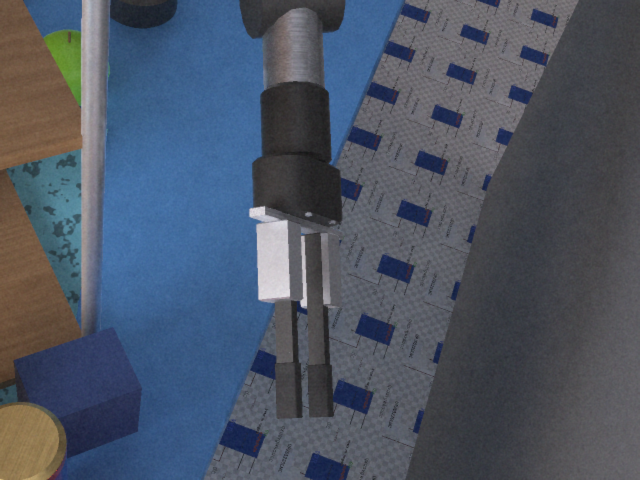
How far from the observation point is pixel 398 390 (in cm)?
181.2

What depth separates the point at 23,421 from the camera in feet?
1.850

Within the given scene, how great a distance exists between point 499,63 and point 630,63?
1.322 metres

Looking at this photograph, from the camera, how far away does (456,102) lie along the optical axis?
2290mm

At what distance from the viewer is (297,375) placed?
0.642 m

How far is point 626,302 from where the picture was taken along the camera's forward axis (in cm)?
77.1

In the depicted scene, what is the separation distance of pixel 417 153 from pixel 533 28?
22.27 inches

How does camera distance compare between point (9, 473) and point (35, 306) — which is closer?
point (9, 473)

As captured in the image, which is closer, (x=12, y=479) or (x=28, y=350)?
(x=12, y=479)

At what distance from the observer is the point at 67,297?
772 mm

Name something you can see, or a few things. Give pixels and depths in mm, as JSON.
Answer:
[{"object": "block", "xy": [84, 389], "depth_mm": 659}]

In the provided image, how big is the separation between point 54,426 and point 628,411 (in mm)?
366

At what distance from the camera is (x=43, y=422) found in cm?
56.6

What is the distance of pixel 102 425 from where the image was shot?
682mm

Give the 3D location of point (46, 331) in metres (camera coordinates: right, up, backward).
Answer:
(-0.199, -0.067, -0.740)

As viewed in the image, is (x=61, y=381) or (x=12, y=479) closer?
(x=12, y=479)

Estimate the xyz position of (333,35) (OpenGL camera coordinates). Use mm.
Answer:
(13, 203, -1010)

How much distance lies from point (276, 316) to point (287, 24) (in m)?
0.197
